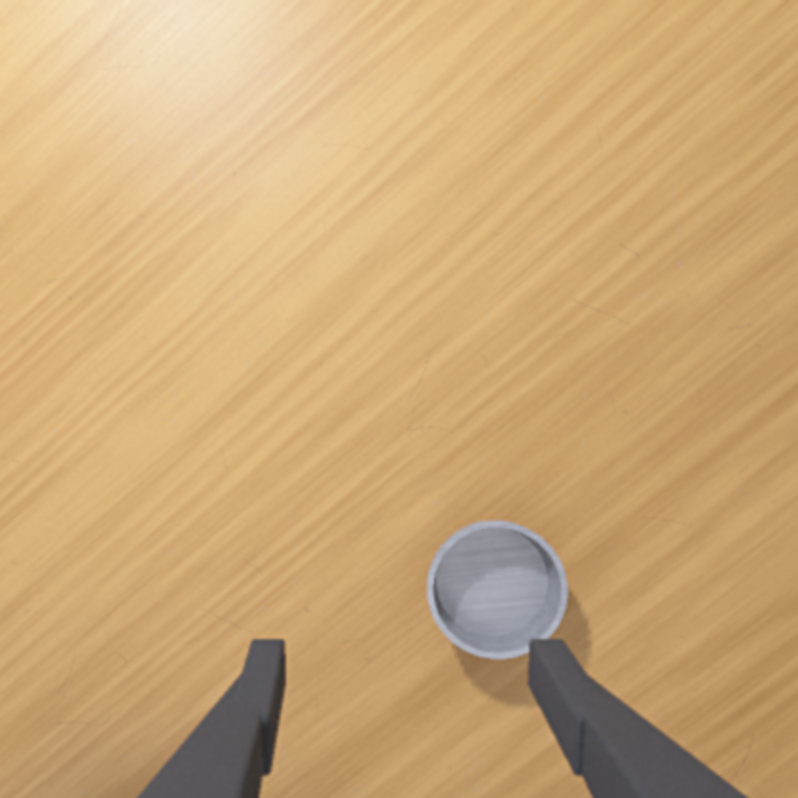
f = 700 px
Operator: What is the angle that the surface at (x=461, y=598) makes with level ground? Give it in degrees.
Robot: Approx. 0°
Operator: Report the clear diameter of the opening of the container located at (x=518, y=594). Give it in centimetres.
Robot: Approx. 3.6 centimeters
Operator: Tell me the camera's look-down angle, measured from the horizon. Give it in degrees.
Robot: Approx. 87°
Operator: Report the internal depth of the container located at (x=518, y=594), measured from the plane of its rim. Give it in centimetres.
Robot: Approx. 1.3 centimeters
